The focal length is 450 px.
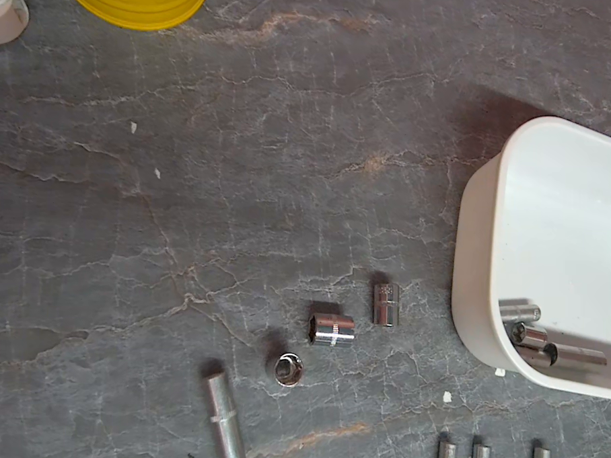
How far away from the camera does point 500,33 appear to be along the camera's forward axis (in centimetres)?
38.3

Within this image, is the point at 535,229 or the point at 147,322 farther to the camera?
the point at 535,229

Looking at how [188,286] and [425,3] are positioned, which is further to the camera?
[425,3]

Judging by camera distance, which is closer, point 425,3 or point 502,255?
point 502,255

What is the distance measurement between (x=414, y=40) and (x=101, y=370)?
30.5 centimetres

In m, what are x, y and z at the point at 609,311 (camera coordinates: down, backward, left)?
(0.064, -0.350, -0.252)

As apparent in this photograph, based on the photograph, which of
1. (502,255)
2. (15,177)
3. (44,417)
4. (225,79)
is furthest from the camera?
(502,255)

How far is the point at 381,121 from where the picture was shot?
33.4 centimetres

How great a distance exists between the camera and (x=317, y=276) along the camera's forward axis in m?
0.297

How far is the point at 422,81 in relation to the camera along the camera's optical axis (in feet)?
1.153

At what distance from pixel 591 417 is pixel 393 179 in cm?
23.5

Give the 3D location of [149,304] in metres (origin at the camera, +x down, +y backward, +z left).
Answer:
(0.042, -0.268, 0.089)

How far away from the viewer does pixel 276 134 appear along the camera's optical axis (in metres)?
0.311

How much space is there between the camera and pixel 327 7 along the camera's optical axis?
1.123 ft

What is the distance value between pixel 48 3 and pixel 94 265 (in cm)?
14.8

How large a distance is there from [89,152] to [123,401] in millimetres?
134

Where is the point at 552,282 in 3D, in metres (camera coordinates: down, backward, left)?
(0.040, -0.341, -0.196)

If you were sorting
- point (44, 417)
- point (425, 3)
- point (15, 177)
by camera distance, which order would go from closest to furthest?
point (44, 417) < point (15, 177) < point (425, 3)

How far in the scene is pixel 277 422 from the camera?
0.887 feet

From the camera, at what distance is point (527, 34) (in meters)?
0.391

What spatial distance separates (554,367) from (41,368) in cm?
33.0

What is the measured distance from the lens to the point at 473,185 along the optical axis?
1.025 ft

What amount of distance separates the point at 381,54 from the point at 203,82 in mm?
133
